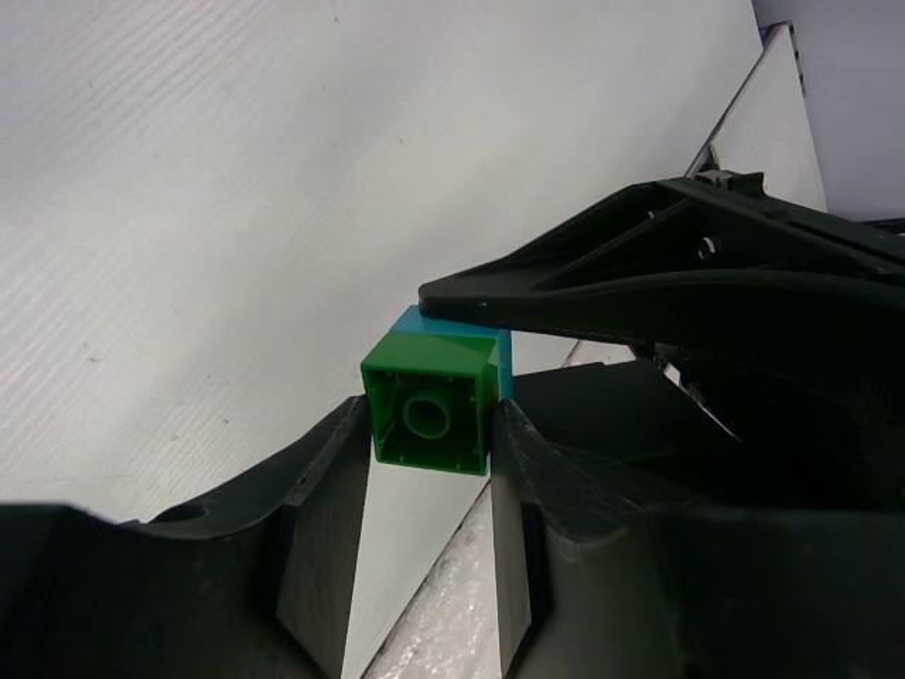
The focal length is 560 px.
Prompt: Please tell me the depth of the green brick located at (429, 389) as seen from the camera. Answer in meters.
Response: Somewhere near 0.142 meters.

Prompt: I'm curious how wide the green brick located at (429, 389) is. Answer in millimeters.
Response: 31 millimeters or so.

